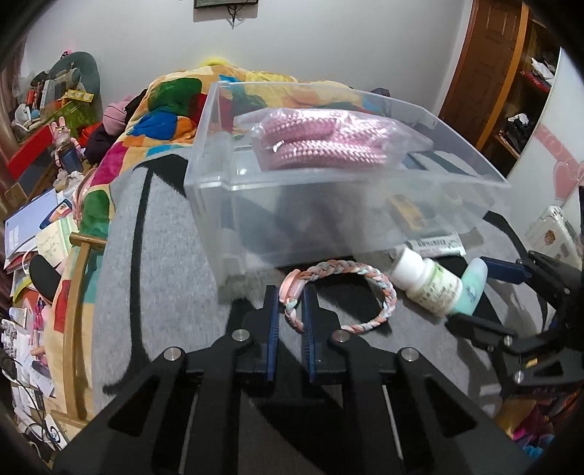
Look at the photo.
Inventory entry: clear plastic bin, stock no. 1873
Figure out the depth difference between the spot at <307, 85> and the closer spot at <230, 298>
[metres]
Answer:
0.061 m behind.
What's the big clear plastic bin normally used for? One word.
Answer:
Storage
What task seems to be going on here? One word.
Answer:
Tidying
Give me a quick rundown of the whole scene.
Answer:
A cluttered bedroom seen from a wrist camera, with black gripper fingers in the foreground and another black gripper at the right holding a small white bottle with a teal end. A clear plastic bin with a pink item in a clear wrapper sits on a grey surface with black stripes, and a braided pink and white loop lies in front of it. Behind are a multicoloured quilt, piles of belongings on the left and a wooden door on the right.
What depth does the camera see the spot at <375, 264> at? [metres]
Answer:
About 0.148 m from the camera.
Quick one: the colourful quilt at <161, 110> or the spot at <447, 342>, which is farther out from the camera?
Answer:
the colourful quilt at <161, 110>
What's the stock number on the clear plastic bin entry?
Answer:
Stock no. 1873
